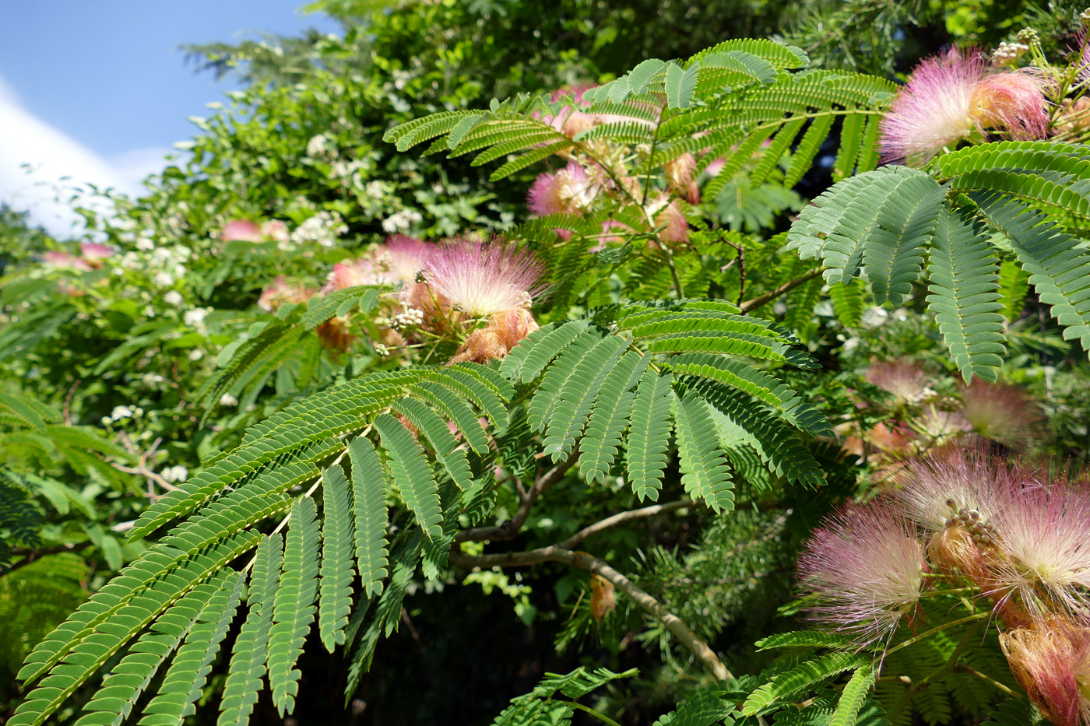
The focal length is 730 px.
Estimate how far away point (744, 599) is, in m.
0.528
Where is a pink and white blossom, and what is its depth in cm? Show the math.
Pixel: (484, 275)
Endpoints: (425, 267), (544, 285)
Apparent size = √((544 - 425)² + (285 - 267)²) = 120 px
True size ≈ 6.0 cm
Distance from the camera = focal length × true size / apparent size = 730 × 6.0 / 120 = 36.5 cm
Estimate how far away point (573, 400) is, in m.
0.273
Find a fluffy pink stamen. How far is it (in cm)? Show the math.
Pixel: (863, 570)
Endpoints: (860, 644), (869, 503)
Apparent size = √((869 - 860)² + (644 - 503)²) = 141 px
True size ≈ 5.6 cm
Distance from the camera = focal length × true size / apparent size = 730 × 5.6 / 141 = 29.0 cm
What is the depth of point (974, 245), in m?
0.230
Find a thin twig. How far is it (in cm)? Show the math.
Pixel: (610, 576)
Endpoints: (455, 545), (732, 676)
Apparent size = √((732 - 455)² + (676 - 545)²) = 306 px
True size ≈ 16.6 cm
Distance from the camera = focal length × true size / apparent size = 730 × 16.6 / 306 = 39.6 cm
